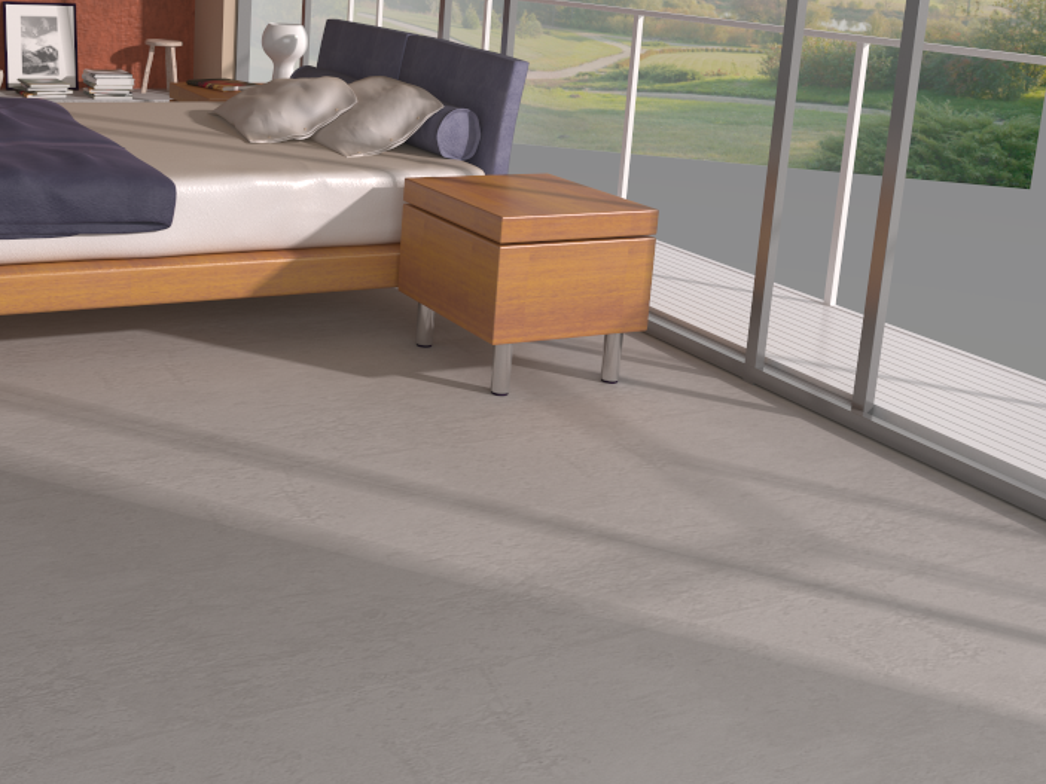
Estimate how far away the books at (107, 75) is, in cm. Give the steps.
Edge pixels: (82, 74), (133, 76)
Actual span ≈ 32.0 cm
Span in the image = √((133 - 82)² + (76 - 74)²) = 51 px
Focal length ≈ 1320 px
Distance = focal length · actual span / span in the image = 1320 · 32.0 / 51 = 828.2 cm
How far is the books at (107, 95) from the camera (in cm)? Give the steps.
Edge pixels: (88, 96), (133, 96)
Actual span ≈ 28.3 cm
Span in the image = 133 - 88 = 45 px
Distance = focal length · actual span / span in the image = 1320 · 28.3 / 45 = 830.1 cm
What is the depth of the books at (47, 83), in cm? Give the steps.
Edge pixels: (18, 83), (70, 84)
Actual span ≈ 32.2 cm
Span in the image = √((70 - 18)² + (84 - 83)²) = 52 px
Distance = focal length · actual span / span in the image = 1320 · 32.2 / 52 = 817.4 cm
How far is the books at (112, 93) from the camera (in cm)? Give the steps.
Edge pixels: (88, 93), (132, 93)
Actual span ≈ 27.9 cm
Span in the image = 132 - 88 = 44 px
Distance = focal length · actual span / span in the image = 1320 · 27.9 / 44 = 837.0 cm
